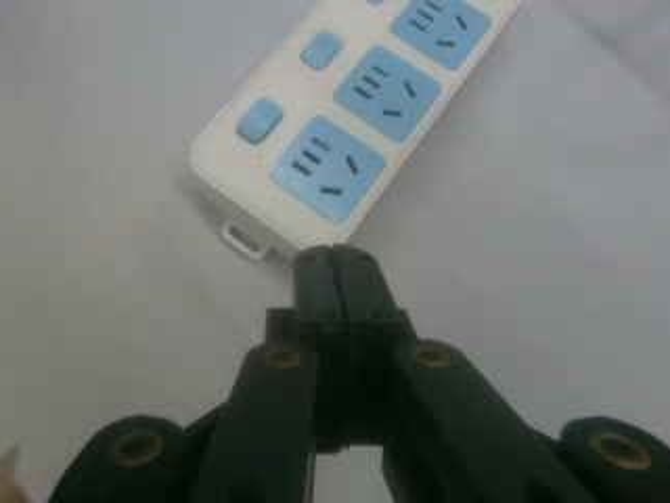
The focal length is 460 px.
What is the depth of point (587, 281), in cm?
20.1
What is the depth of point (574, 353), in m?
0.193
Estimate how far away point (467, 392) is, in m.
0.064
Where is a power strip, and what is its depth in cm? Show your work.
Pixel: (298, 154)
Edge pixels: (279, 48), (412, 150)
Span in the image = sqrt((412 - 279)^2 + (150 - 48)^2) = 168 px
Actual span: about 7.0 cm
Depth = focal length * actual span / span in the image = 460 * 7.0 / 168 = 19.2 cm
